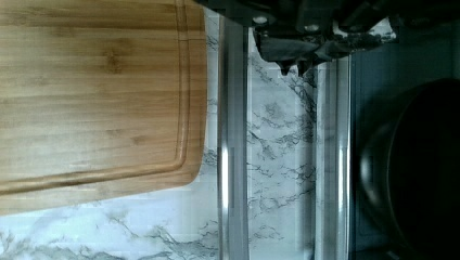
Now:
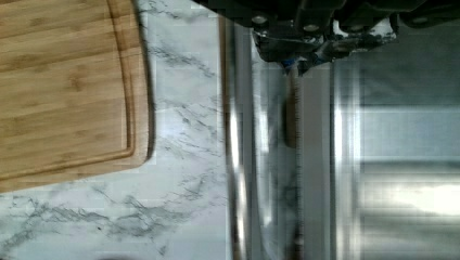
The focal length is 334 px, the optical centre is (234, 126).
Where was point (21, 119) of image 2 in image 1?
[16, 104]
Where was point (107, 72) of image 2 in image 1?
[161, 54]
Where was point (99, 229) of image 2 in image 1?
out of view
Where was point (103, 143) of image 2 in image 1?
[142, 150]
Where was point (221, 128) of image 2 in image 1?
[276, 142]
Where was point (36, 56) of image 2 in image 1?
[57, 15]
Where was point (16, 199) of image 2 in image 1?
out of view
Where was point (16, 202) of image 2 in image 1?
out of view
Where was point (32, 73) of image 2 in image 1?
[47, 37]
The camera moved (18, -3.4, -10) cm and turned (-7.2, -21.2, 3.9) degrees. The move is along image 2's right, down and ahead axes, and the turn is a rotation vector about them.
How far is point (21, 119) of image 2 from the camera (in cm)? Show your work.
Same point in image 1: (16, 104)
Lens distortion: small
With the camera's turn undone = (16, 104) rotated by (7.2, 21.2, -3.9) degrees = (160, 76)
Shift in x = 160 - 21 = 139 px
Pixels from centre = 160 - 234 = -74 px
Depth = (focal length * move right - pixels from centre * move ahead) / shift = (334 * 18 - (-74) * (-10)) / 139 = (6012 - 740) / 139 = 5272 / 139 = 37.9 cm
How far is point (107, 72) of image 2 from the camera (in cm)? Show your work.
Same point in image 1: (161, 54)
Lens distortion: small
With the camera's turn undone = (161, 54) rotated by (7.2, 21.2, -3.9) degrees = (280, 11)
Shift in x = 280 - 107 = 173 px
Pixels from centre = 280 - 234 = 46 px
Depth = (focal length * move right - pixels from centre * move ahead) / shift = (334 * 18 - 46 * (-10)) / 173 = (6012 - (-460)) / 173 = 6472 / 173 = 37.4 cm
